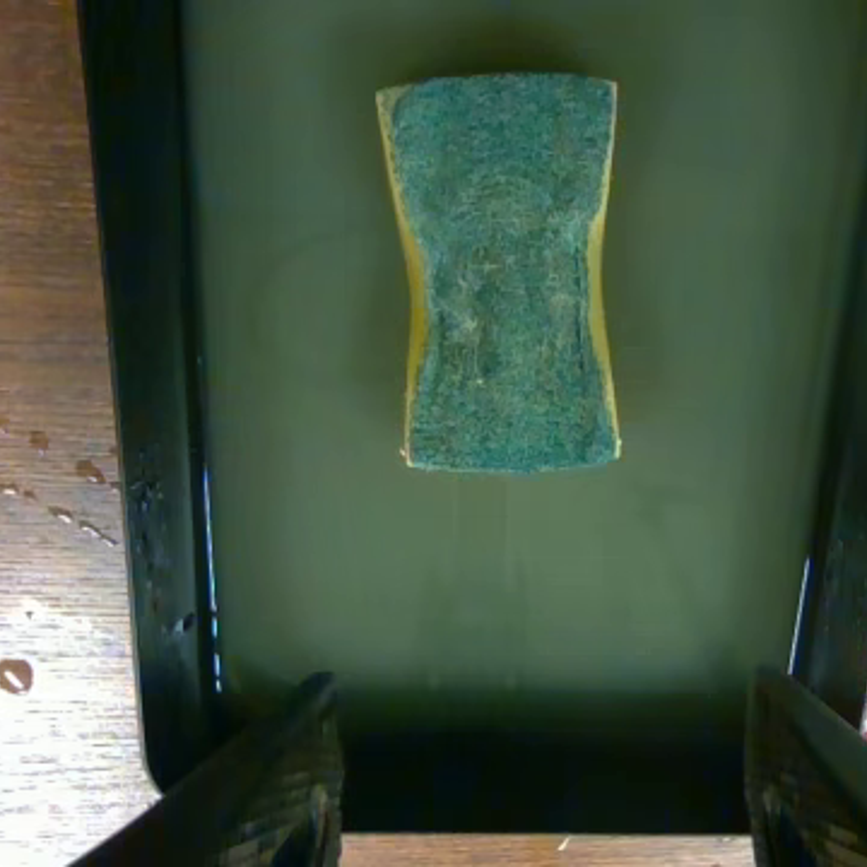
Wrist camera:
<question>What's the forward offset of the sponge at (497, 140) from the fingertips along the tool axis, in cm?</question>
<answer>11.7 centimeters.</answer>
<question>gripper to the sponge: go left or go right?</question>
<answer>Left.</answer>
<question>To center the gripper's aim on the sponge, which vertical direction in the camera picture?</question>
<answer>Up.</answer>
